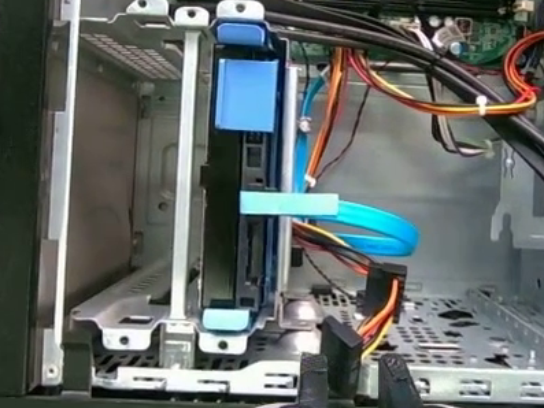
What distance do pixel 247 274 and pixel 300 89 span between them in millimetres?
128

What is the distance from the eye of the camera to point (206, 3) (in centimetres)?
27.2

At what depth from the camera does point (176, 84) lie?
35.2 centimetres

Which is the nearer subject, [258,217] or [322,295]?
[258,217]

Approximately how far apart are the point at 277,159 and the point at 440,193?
179 millimetres

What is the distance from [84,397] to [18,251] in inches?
2.13

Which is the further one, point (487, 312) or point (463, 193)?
point (463, 193)

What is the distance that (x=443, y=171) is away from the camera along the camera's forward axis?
351 millimetres

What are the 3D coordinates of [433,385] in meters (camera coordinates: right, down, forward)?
(0.057, 0.064, 0.190)

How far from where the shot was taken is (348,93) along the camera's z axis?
1.146 feet

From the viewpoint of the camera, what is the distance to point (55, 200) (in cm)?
19.5

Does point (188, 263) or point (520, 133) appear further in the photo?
point (520, 133)

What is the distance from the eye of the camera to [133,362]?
206 mm

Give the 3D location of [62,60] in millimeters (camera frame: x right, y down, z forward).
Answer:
(-73, -50, 192)

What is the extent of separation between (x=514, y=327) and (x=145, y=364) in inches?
6.84

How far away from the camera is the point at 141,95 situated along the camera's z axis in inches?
13.86

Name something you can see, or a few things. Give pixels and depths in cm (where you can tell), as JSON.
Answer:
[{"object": "blue cable", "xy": [363, 226]}, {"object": "disk", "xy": [221, 226], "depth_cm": 20.5}]

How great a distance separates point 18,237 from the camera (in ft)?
0.62
